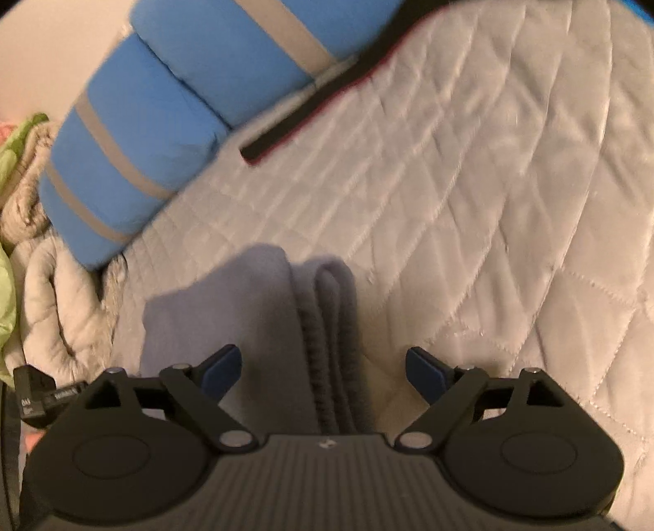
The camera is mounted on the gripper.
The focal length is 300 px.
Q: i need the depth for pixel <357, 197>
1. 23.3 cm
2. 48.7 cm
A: 1
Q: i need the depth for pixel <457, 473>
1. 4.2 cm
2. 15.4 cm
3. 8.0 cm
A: 1
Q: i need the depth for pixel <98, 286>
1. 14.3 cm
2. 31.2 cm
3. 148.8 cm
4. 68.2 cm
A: 4
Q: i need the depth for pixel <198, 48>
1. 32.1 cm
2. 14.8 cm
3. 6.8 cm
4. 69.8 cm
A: 1
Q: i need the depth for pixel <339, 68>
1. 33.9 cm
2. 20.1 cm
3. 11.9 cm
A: 1
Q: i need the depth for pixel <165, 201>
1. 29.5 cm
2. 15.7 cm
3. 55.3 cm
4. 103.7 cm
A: 3
